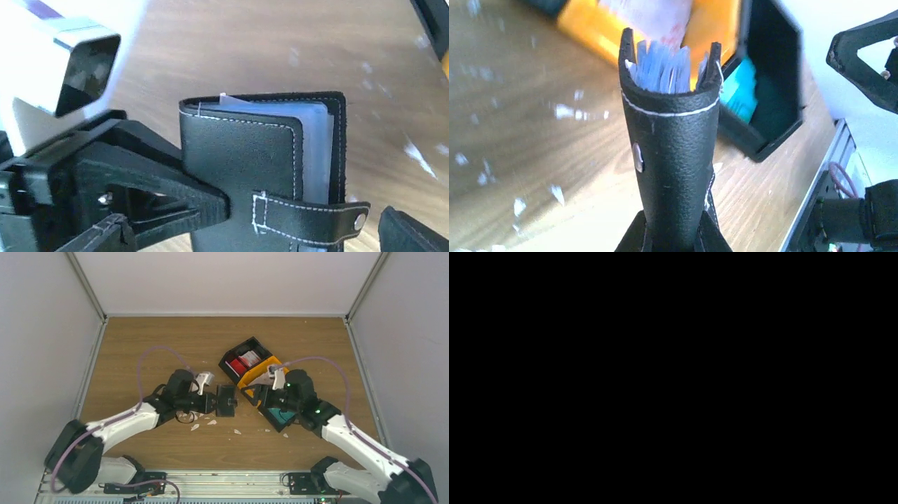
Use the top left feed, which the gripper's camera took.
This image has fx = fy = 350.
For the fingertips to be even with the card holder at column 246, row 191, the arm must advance 68 mm.
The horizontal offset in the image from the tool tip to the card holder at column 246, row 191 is 5 mm to the left.
